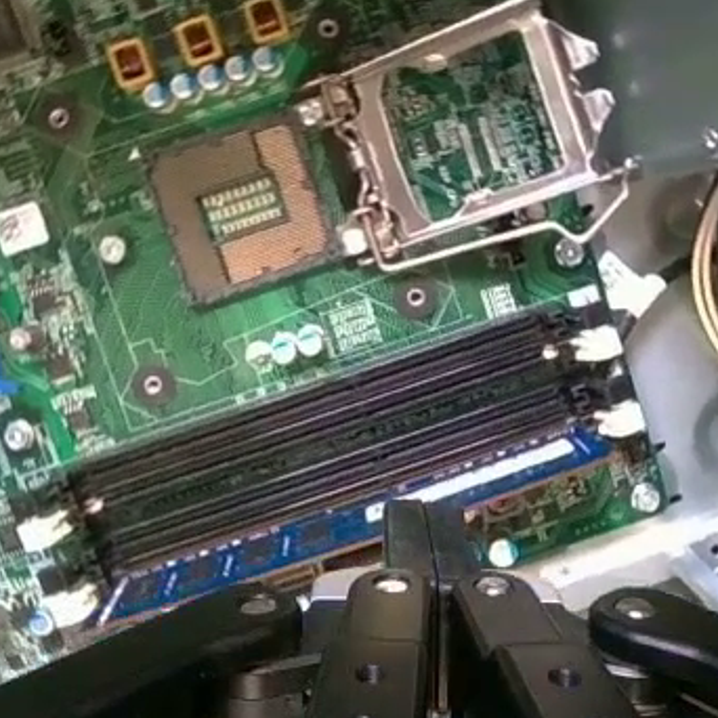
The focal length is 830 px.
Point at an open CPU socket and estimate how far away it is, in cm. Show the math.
Pixel: (248, 208)
Edges: (218, 135), (267, 282)
Apparent size = sqrt((267 - 218)^2 + (282 - 135)^2) = 155 px
True size ≈ 4.1 cm
Distance from the camera = focal length * true size / apparent size = 830 * 4.1 / 155 = 22.0 cm
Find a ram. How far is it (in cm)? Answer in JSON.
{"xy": [282, 551], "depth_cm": 20.4}
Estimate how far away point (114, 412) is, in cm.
22.5
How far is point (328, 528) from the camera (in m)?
0.208
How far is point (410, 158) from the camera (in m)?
0.222
